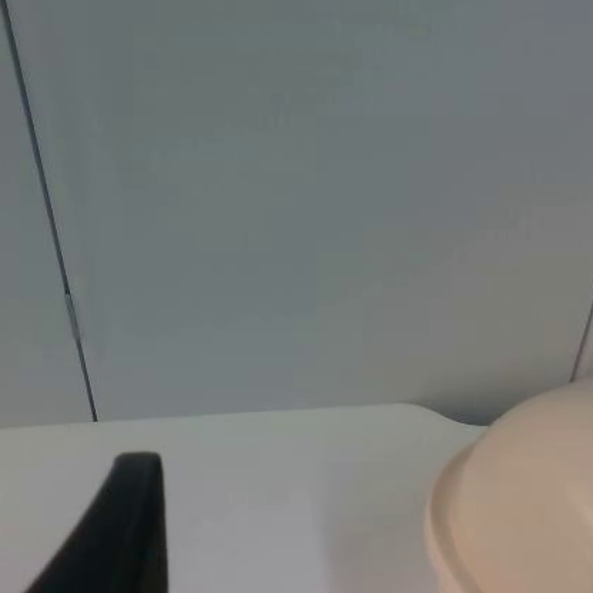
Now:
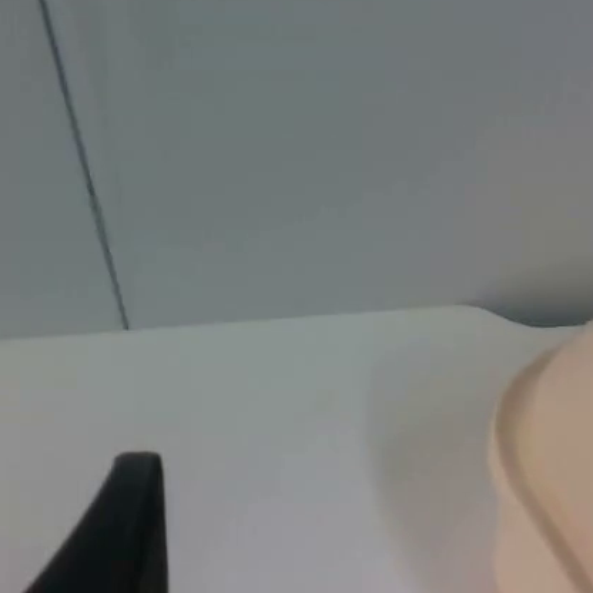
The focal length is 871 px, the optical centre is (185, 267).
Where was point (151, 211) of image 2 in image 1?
[123, 311]
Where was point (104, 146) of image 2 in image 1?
[83, 251]
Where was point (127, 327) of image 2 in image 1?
[96, 419]
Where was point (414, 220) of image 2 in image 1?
[360, 324]
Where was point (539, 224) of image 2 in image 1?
[472, 331]
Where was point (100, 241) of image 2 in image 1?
[75, 338]
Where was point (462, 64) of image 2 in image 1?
[398, 189]
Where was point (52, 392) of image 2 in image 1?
[22, 482]
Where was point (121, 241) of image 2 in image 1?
[94, 339]
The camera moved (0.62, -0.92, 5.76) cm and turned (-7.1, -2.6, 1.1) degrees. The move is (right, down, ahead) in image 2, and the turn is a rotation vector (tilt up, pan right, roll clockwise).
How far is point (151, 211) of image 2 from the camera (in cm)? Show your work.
In image 1: (123, 311)
Lens distortion: small
Corrected for the turn = (123, 311) rotated by (7.1, 2.6, -1.1) degrees = (162, 204)
Shift in x = 162 − 151 = 11 px
Pixels from centre = 162 − 185 = -23 px
Depth = (focal length × move right − pixels from centre × move ahead) / shift = (871 × 0.62 − (-23) × 5.76) / 11 = (540.02 − (-132.48)) / 11 = 672.5 / 11 = 61.1 cm
